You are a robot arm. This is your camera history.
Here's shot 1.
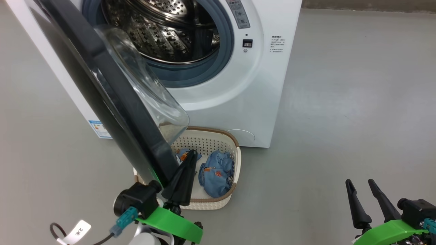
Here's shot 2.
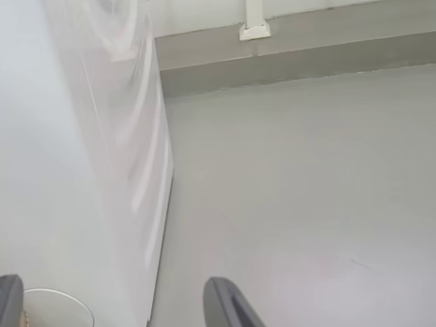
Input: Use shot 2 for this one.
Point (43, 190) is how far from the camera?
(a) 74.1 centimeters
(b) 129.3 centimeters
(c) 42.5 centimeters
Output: (c) 42.5 centimeters
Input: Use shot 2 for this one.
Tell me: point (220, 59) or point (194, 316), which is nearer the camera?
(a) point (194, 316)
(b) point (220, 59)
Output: (a) point (194, 316)
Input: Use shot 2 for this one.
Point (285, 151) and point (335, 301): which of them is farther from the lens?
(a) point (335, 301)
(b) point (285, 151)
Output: (b) point (285, 151)
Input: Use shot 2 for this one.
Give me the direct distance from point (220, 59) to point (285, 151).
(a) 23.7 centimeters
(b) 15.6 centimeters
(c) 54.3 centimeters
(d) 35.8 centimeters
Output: (d) 35.8 centimeters
